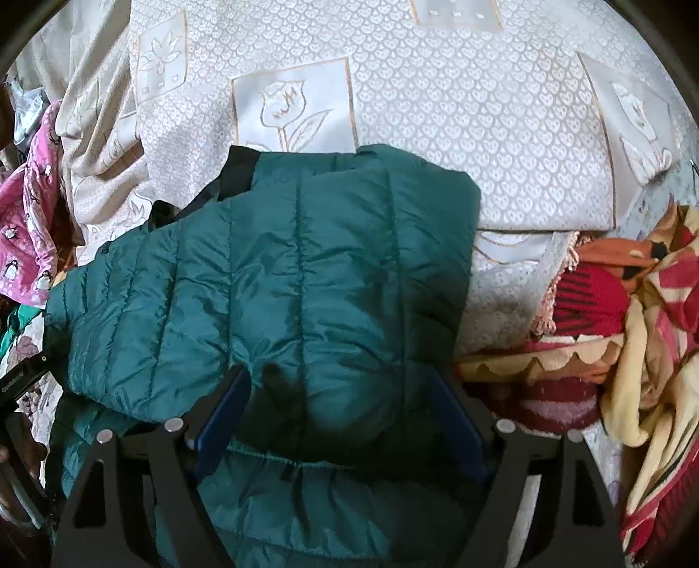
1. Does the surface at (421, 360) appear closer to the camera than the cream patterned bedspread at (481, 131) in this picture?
yes
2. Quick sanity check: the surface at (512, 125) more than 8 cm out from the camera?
yes
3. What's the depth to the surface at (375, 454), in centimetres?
11.1 cm
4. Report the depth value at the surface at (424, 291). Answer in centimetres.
13.4 cm
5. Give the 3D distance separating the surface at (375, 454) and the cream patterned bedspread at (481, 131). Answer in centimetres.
23.1 cm
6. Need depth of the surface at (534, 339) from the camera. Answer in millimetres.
142 mm
